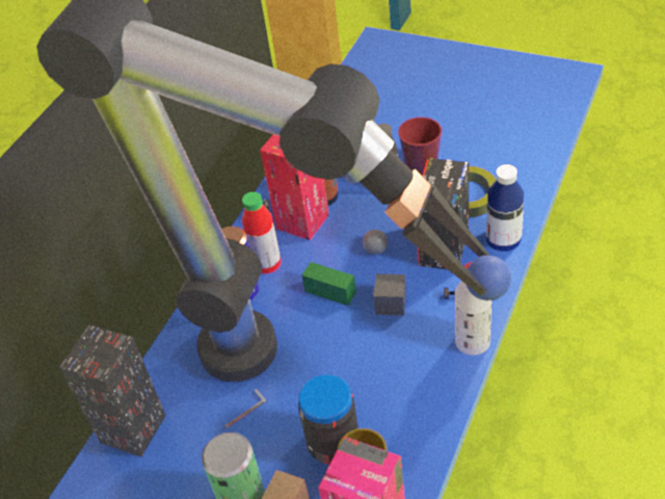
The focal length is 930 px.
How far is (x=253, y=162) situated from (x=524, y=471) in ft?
3.140

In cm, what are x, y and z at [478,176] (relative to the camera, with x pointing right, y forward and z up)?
(25.9, 164.9, 13.0)

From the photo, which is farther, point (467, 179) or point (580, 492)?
point (580, 492)

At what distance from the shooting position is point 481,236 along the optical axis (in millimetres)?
1575

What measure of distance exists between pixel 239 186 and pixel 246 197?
0.762 meters

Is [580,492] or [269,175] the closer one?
[269,175]

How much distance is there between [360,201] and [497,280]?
57.1cm

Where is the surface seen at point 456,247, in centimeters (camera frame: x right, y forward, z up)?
(19.9, 148.6, 0.3)

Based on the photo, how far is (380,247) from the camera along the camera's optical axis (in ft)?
5.069

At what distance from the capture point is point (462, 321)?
1.362 m

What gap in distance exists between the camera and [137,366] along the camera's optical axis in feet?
4.200

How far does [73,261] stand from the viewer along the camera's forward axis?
1.683 meters

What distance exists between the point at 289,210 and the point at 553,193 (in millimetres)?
464

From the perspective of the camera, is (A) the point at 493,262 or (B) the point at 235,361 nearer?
(A) the point at 493,262

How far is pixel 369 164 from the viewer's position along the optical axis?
3.533 ft

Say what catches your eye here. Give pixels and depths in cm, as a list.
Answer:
- bottle (472,321): 135.2 cm
- box (114,390): 123.7 cm
- block (390,294): 144.8 cm

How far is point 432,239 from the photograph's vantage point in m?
1.093

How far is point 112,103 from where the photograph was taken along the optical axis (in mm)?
1080
